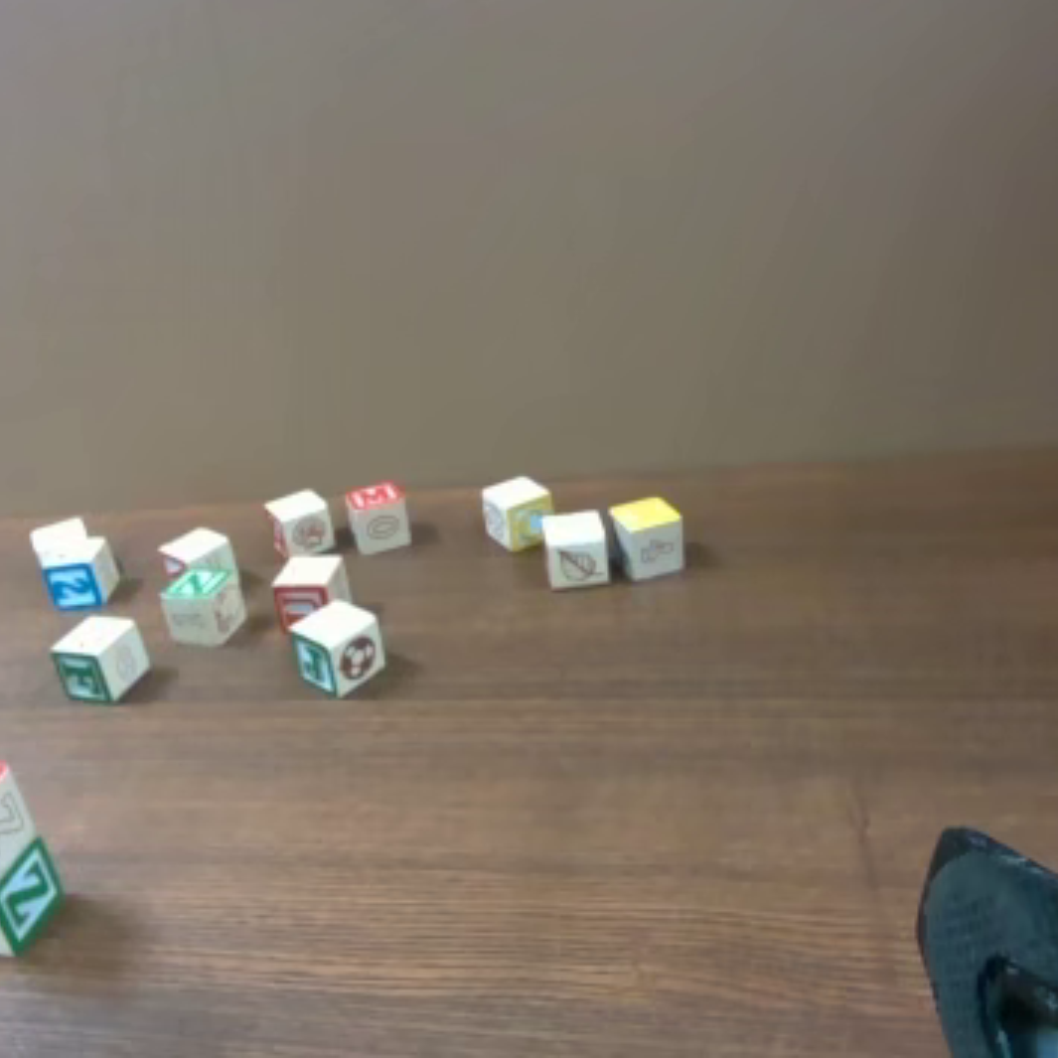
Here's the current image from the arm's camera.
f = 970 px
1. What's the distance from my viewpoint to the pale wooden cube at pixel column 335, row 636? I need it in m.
About 0.442 meters from the camera.
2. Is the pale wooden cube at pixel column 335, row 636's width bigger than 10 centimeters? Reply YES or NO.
NO.
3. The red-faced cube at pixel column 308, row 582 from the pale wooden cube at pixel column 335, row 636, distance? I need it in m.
They're about 0.055 meters apart.
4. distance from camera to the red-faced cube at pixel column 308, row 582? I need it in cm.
Maybe 48.9 centimeters.
